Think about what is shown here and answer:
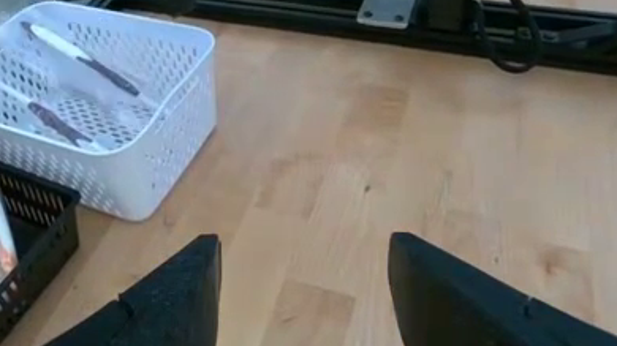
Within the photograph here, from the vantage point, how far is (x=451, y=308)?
81 mm

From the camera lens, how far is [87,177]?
0.331 metres

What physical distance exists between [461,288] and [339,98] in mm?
399

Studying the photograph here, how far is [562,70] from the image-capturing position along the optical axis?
494 millimetres

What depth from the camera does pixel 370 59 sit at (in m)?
0.508

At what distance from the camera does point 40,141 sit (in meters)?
0.314

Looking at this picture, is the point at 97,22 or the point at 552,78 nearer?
the point at 97,22

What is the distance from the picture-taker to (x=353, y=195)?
1.296ft

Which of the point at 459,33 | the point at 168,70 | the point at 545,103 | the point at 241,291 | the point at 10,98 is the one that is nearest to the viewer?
the point at 241,291

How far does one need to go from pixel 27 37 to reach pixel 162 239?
9.07 inches

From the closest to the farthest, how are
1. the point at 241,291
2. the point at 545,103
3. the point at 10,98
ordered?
the point at 241,291, the point at 10,98, the point at 545,103

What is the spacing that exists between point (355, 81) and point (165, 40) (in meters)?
0.179

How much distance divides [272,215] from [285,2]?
0.925ft

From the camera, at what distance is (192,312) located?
0.077 metres

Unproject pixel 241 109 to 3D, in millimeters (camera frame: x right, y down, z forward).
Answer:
(-62, -58, 462)

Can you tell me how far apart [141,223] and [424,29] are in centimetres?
32.7

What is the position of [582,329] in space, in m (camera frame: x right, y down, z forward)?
(0.035, 0.020, 0.070)

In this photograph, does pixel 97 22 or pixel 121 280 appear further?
pixel 97 22

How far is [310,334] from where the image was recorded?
0.321 m

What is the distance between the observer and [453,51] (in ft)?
1.672

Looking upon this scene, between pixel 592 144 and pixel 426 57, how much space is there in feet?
0.535

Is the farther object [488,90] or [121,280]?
[488,90]

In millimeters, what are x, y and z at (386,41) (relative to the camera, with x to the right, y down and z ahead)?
(77, -132, 522)
